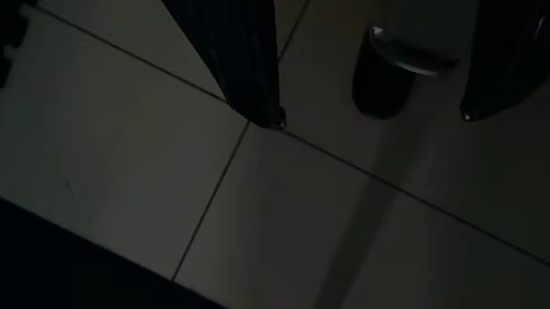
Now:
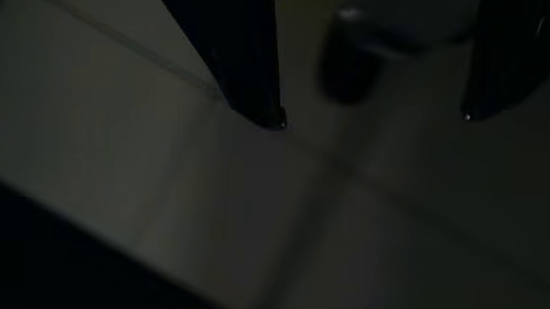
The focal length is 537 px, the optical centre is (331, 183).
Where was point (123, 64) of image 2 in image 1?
[159, 91]
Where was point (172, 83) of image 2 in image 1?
[210, 107]
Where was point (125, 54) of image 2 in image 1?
[160, 82]
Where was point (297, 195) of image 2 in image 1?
[342, 213]
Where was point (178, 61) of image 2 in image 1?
[214, 85]
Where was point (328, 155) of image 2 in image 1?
[371, 170]
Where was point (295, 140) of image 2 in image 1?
[337, 157]
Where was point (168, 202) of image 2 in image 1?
[212, 227]
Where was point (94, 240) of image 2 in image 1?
[139, 270]
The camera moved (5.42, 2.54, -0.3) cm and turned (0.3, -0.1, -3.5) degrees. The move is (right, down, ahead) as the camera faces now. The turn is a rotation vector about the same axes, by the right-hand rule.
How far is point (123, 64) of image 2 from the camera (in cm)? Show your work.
Same point in image 1: (159, 91)
Lens distortion: small
With the camera's turn undone = (159, 91) rotated by (-0.3, 0.1, 3.5) degrees = (166, 84)
Disparity in x = 166 - 123 = 43 px
Pixels from centre = 166 - 331 = -165 px
Depth = (focal length × move right - pixels from centre × move ahead) / disparity = (537 × 5.42 - (-165) × (-0.3)) / 43 = (2910.54 - 49.5) / 43 = 2861.04 / 43 = 66.5 cm
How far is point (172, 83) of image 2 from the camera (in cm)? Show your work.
Same point in image 1: (210, 107)
Lens distortion: small
With the camera's turn undone = (210, 107) rotated by (-0.3, 0.1, 3.5) degrees = (216, 103)
Disparity in x = 216 - 172 = 44 px
Pixels from centre = 216 - 331 = -115 px
Depth = (focal length × move right - pixels from centre × move ahead) / disparity = (537 × 5.42 - (-115) × (-0.3)) / 44 = (2910.54 - 34.5) / 44 = 2876.04 / 44 = 65.4 cm
